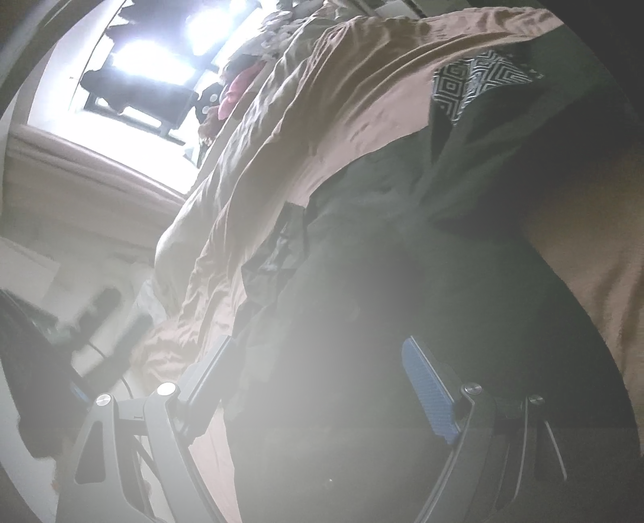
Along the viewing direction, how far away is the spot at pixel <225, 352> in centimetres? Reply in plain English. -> From where the picture was taken, the spot at pixel <225, 352> is about 9.1 cm away.
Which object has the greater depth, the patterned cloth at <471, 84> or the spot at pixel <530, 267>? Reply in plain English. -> Of the patterned cloth at <471, 84> and the spot at pixel <530, 267>, the more remote from the camera is the patterned cloth at <471, 84>.
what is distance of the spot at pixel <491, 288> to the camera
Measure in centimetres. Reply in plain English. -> The camera sees the spot at pixel <491, 288> at a depth of 15.5 cm.
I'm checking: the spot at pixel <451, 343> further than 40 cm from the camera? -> no
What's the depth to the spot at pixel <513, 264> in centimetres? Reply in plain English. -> Seen from the camera, the spot at pixel <513, 264> lies at a depth of 14.8 cm.
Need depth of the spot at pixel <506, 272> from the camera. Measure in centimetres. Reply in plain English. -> Relative to the camera, the spot at pixel <506, 272> sits at a depth of 15.0 cm.
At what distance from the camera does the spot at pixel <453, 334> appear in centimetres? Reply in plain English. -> The distance between the lens and the spot at pixel <453, 334> is 16.2 cm.
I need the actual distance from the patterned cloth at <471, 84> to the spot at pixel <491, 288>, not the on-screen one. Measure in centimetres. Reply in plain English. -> Measured in 3D, the distance from the patterned cloth at <471, 84> to the spot at pixel <491, 288> is 19.7 cm.
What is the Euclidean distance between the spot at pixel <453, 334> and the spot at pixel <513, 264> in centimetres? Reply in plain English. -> The distance from the spot at pixel <453, 334> to the spot at pixel <513, 264> is 7.1 cm.
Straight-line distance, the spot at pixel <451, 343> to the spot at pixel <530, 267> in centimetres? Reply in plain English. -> From the spot at pixel <451, 343> to the spot at pixel <530, 267> it is 8.4 cm.
